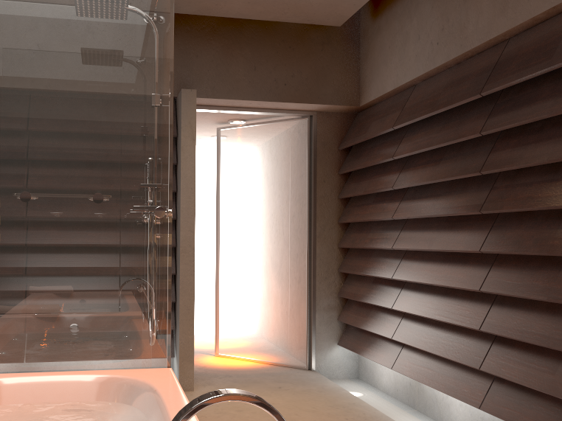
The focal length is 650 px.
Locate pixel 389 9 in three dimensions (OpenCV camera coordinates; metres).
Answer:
(0.72, -1.35, 4.47)

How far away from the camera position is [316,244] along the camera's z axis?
5052 mm

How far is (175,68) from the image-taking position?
4.57 metres

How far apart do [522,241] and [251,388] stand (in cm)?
220

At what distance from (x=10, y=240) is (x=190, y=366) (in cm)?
212

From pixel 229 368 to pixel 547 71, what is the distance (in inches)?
129

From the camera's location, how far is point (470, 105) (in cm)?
353

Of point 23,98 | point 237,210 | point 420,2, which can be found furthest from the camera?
point 237,210

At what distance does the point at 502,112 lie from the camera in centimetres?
313

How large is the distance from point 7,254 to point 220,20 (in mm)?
2799

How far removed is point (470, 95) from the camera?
333cm

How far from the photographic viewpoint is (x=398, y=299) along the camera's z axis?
4113 mm

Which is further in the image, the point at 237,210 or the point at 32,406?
the point at 237,210

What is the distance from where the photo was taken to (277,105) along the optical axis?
489 centimetres

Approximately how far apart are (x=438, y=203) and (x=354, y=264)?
1290 millimetres

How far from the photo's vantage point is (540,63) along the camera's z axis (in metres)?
2.84

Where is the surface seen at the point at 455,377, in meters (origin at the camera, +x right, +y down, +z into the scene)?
(0.92, 0.88, 3.48)

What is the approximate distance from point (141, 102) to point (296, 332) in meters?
2.98

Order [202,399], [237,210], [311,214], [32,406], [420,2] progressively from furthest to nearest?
1. [237,210]
2. [311,214]
3. [420,2]
4. [32,406]
5. [202,399]

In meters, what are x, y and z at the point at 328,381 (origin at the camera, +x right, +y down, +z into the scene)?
(0.34, 1.22, 4.64)

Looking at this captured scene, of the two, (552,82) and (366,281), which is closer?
(552,82)

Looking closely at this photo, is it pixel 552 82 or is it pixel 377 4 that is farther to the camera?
pixel 377 4

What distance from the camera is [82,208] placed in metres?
2.48
